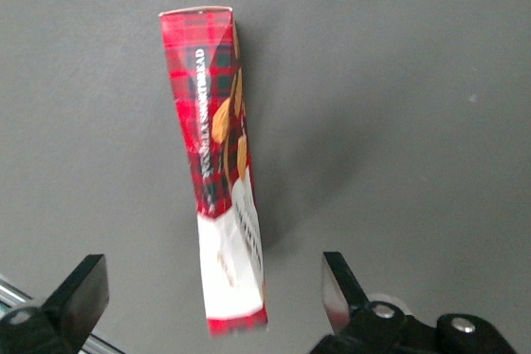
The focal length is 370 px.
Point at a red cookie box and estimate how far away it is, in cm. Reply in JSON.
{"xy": [216, 163], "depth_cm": 20.7}
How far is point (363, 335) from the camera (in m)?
0.092
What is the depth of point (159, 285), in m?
0.347
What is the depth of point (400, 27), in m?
0.308
